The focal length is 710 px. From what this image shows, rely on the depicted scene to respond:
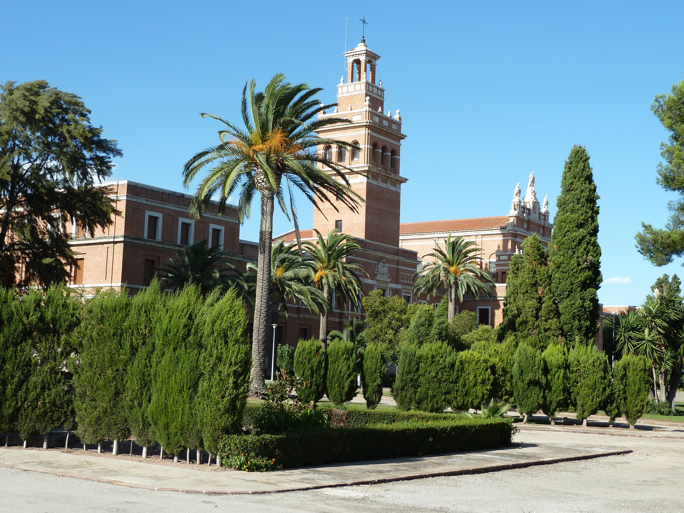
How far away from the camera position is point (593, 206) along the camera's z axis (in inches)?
1362

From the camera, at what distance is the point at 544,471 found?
1420cm

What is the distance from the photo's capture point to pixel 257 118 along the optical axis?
25719 mm

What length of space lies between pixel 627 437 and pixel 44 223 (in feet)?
99.5

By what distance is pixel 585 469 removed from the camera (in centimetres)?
1500

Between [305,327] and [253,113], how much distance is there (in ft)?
109

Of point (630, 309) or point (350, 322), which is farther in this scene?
point (630, 309)

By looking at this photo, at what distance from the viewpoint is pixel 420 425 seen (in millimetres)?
15680

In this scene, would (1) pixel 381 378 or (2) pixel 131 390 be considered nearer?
(2) pixel 131 390

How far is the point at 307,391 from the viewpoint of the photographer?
83.1ft

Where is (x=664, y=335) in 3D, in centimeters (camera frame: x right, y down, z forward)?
(1645, 402, 3628)

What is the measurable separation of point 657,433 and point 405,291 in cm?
4107

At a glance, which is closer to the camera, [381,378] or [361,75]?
[381,378]

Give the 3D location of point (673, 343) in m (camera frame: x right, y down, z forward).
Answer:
(17.07, 4.46, 36.56)

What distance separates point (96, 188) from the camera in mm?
40875

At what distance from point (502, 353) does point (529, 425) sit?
2936mm

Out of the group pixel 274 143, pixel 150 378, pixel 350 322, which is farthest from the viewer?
pixel 350 322

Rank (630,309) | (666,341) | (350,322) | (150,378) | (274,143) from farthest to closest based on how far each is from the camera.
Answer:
(630,309) > (350,322) > (666,341) > (274,143) > (150,378)

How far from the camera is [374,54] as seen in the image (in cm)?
6391

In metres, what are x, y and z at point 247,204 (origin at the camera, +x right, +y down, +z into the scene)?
(-3.60, -1.97, 26.98)

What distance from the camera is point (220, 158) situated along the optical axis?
84.7 feet

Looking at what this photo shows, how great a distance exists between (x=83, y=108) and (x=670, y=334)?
3253cm

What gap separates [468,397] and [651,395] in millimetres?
22312
